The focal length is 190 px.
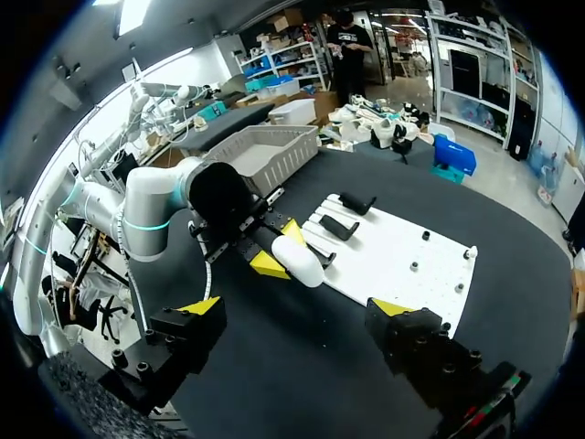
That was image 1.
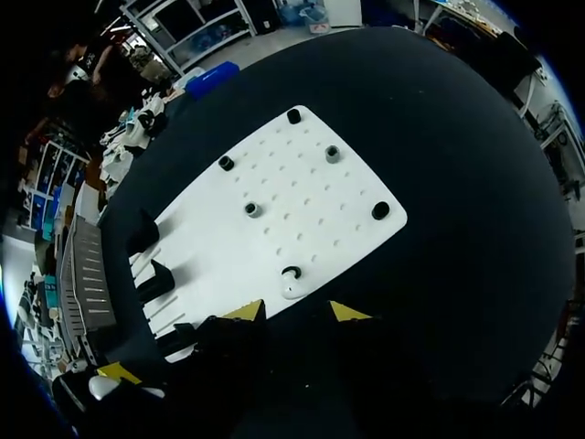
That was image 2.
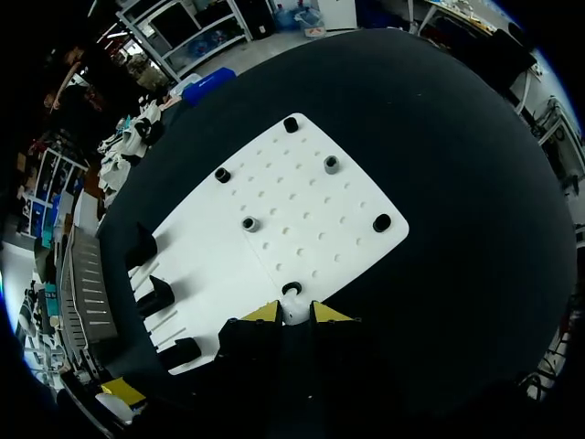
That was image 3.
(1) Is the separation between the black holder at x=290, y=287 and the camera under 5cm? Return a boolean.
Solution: False
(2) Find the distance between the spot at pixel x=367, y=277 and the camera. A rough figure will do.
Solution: 14cm.
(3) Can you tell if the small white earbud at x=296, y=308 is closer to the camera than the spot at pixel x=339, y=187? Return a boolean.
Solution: True
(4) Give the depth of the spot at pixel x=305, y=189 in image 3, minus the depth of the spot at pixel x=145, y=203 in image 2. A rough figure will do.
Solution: -6cm.
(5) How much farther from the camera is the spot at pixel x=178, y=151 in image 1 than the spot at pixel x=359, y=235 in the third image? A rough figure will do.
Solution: 224cm.
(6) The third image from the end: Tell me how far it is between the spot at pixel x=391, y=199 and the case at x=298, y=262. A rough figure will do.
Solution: 27cm.
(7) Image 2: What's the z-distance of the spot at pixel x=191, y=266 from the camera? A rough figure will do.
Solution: 17cm.
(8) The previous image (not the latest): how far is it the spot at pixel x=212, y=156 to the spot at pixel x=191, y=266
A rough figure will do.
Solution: 12cm.
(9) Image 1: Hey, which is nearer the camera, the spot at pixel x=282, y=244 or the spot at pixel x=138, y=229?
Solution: The spot at pixel x=282, y=244.
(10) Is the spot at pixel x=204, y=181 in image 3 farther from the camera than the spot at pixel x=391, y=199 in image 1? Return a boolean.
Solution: False
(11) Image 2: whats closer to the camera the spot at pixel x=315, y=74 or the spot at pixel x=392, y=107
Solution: The spot at pixel x=392, y=107.
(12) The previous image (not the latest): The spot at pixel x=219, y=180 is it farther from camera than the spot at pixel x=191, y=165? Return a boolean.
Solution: False
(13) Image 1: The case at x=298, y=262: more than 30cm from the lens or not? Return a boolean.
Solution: False
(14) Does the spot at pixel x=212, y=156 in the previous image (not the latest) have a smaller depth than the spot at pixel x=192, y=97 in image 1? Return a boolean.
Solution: True
